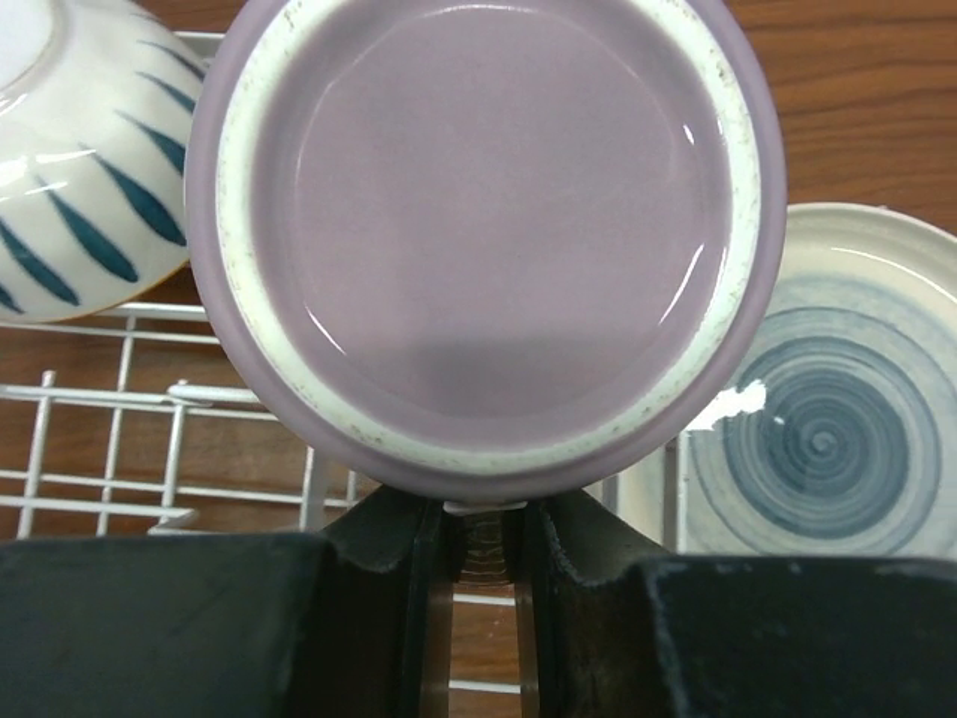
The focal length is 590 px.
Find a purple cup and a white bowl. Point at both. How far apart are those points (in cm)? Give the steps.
Purple cup: at (486, 228), depth: about 8.5 cm
White bowl: at (100, 86), depth: about 14.9 cm
Offset across the image: about 11.2 cm
Depth offset = 14.9 - 8.5 = 6.4 cm
Distance = sqrt(offset across the image^2 + depth offset^2) = sqrt(11.2^2 + 6.4^2) = 12.9 cm
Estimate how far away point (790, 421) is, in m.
0.230
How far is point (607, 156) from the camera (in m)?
0.084
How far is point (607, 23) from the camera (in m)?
0.081
